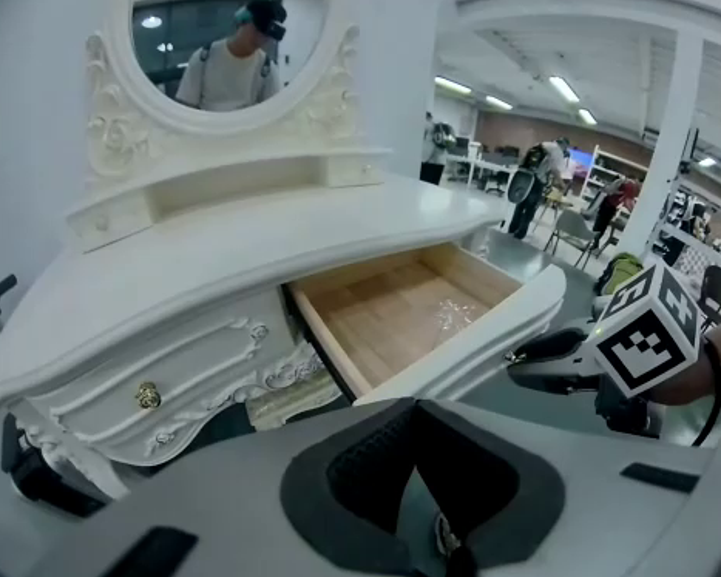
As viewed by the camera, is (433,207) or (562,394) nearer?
(562,394)

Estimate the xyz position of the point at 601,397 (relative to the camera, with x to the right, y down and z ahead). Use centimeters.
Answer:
(19.8, 9.7, 12.2)

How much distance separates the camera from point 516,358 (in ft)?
0.792

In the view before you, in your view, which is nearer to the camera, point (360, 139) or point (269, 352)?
point (269, 352)

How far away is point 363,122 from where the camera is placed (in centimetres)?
57.9

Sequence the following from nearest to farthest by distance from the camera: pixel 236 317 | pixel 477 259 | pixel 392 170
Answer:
pixel 236 317, pixel 477 259, pixel 392 170

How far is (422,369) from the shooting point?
18.2 cm

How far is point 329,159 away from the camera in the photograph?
500 mm

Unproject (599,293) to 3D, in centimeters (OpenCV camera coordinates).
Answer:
(186.6, 5.5, 125.3)

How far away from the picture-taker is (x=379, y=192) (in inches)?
20.65

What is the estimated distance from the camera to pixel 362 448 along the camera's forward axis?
0.073m

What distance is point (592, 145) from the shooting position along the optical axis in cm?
309.1

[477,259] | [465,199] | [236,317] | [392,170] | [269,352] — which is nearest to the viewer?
[236,317]

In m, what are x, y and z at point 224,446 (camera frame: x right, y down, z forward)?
(-0.050, 0.054, 0.070)

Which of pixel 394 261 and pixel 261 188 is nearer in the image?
pixel 394 261

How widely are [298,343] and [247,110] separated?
50.7 centimetres

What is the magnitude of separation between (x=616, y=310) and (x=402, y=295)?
1.113ft

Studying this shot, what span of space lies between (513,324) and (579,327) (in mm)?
83

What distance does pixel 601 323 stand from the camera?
0.403 feet

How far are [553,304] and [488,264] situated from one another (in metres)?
0.153

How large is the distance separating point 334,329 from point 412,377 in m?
0.205

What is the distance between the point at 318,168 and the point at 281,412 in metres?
0.574

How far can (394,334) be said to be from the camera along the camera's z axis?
35.8 cm
